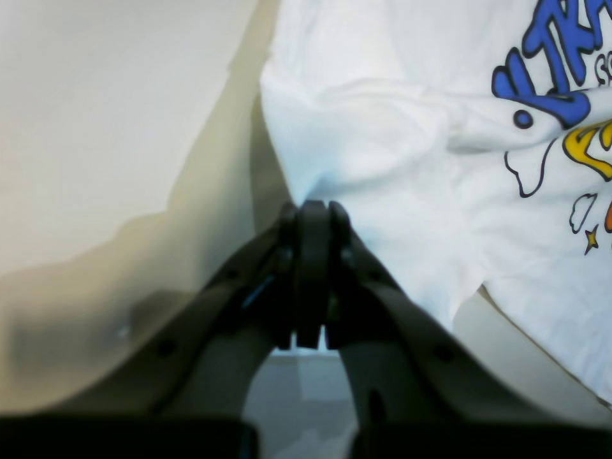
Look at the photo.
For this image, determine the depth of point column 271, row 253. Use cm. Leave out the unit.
9.7
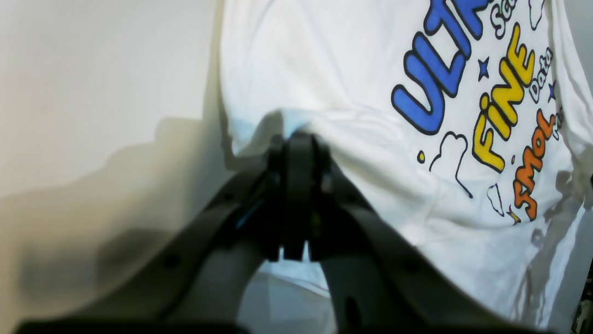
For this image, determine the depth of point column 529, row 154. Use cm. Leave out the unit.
28.2
